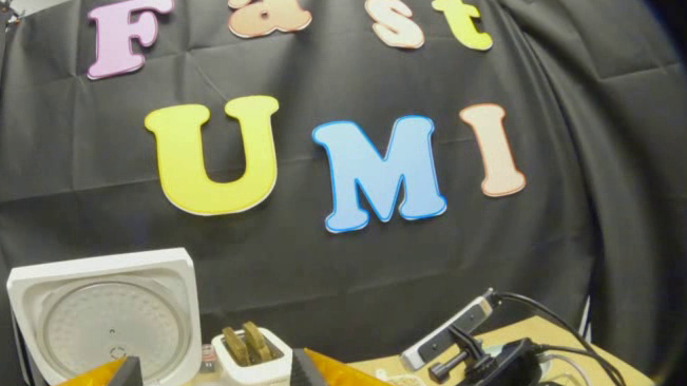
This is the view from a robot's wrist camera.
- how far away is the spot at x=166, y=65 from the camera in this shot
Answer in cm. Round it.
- It's 81 centimetres away.
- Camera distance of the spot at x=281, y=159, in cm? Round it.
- About 87 centimetres from the camera.
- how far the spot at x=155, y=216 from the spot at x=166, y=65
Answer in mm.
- 506 millimetres or so.
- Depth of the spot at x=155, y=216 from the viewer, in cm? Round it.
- About 75 centimetres.
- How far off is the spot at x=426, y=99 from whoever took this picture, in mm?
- 1008 millimetres or so.
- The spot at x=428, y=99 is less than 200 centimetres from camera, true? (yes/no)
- Yes
